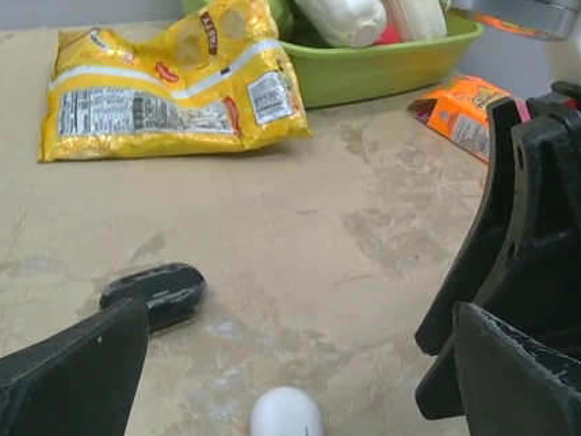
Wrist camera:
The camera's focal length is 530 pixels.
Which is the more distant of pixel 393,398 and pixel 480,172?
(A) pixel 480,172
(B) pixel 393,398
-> A
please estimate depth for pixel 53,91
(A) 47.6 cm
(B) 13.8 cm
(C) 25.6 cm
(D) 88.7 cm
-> A
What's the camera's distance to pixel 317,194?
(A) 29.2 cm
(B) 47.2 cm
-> B
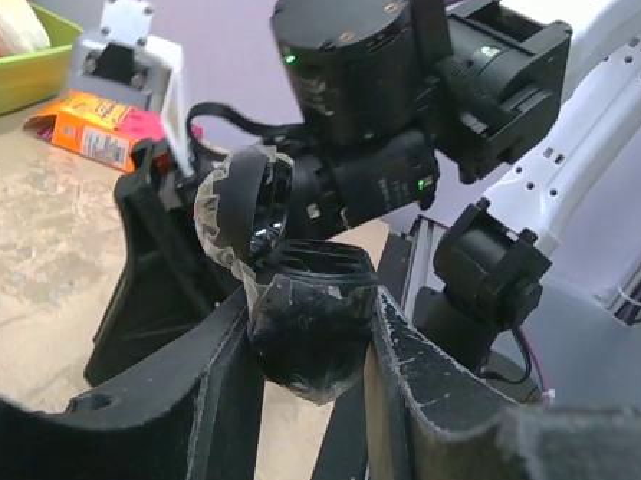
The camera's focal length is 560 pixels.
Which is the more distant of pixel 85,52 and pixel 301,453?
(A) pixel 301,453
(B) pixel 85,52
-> A
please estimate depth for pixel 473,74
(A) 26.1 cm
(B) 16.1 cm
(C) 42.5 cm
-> A
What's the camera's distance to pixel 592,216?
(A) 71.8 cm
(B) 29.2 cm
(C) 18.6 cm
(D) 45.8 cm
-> A
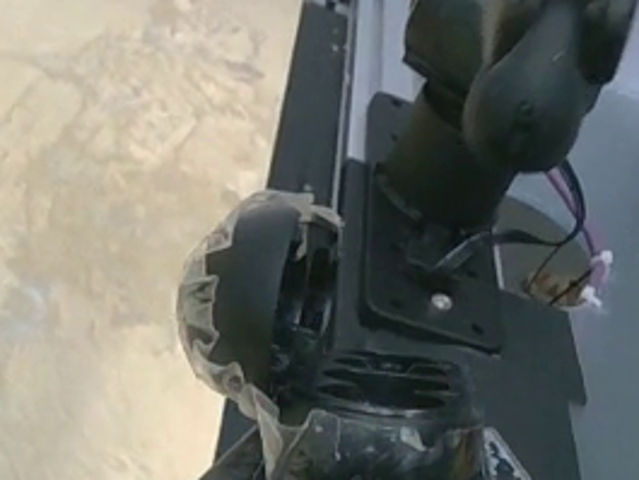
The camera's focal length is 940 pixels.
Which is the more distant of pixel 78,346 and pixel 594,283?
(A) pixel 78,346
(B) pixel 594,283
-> B
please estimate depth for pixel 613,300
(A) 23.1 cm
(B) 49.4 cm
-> B
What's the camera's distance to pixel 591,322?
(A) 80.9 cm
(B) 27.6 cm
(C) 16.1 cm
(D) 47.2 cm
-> D
